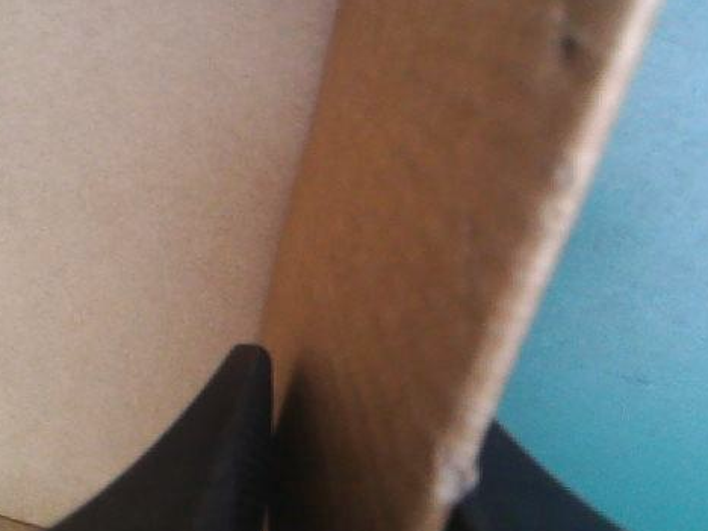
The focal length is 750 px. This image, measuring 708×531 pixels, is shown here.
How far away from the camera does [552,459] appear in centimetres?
18.1

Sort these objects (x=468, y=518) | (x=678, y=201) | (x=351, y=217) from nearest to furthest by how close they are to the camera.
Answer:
(x=468, y=518) < (x=351, y=217) < (x=678, y=201)

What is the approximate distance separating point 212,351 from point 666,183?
10.7cm

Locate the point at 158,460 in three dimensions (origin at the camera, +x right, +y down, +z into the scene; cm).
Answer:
(-2.2, 2.2, 8.5)

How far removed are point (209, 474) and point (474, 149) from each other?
0.147 feet

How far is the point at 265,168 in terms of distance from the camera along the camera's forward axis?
16.2 cm

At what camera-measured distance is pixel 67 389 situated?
18.4 centimetres

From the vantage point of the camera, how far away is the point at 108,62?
15.8 centimetres

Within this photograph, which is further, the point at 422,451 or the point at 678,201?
the point at 678,201

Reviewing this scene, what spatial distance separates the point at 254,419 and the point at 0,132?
0.348 feet

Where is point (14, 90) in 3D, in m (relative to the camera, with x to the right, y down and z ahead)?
(-0.075, -0.039, 0.161)

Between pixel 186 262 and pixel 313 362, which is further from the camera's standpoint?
pixel 186 262

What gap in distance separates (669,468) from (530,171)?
13.4 cm

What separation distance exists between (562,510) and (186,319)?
11.5cm

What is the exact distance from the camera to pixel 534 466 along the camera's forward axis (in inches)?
3.46

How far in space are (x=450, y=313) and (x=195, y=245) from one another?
10.3 centimetres

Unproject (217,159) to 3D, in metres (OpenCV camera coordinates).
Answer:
(-0.030, -0.023, 0.162)

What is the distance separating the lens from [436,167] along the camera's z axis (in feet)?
0.284

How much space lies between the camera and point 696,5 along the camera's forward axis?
14.7 cm

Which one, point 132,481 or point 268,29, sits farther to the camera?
point 268,29

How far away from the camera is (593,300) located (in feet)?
0.550

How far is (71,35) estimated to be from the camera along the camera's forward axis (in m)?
0.156

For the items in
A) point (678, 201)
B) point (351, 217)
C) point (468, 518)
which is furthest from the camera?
point (678, 201)
